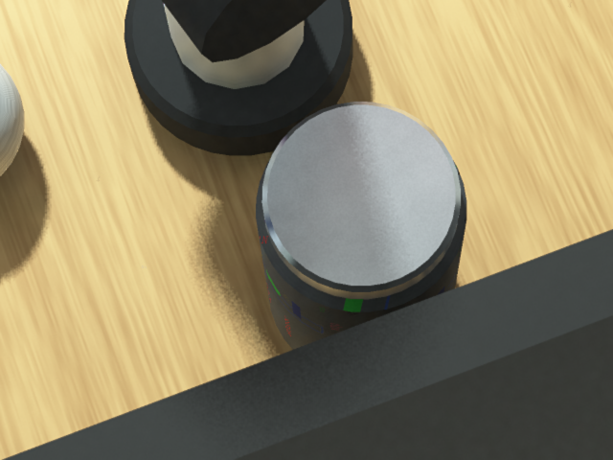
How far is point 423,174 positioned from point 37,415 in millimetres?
232

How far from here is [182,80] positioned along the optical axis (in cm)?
98.1

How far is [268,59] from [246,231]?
0.085 m

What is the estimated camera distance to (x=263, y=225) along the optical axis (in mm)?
860

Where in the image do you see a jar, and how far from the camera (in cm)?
[357, 219], 84.1 cm

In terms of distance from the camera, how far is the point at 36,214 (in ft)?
3.289

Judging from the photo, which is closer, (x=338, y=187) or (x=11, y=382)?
(x=338, y=187)

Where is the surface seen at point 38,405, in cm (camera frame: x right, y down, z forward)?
(-11.6, 7.6, 98.0)

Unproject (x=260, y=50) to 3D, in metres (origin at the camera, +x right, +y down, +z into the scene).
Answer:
(-0.019, -0.075, 0.938)

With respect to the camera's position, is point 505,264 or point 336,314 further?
point 505,264

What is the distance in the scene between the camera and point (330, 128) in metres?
0.851

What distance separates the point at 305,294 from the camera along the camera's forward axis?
2.803 ft

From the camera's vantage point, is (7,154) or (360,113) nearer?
(360,113)

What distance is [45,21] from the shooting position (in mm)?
1027

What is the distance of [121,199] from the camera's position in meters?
1.003

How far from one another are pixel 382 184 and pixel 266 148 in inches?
6.30

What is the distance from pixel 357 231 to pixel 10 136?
197 mm

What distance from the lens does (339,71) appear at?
0.983m
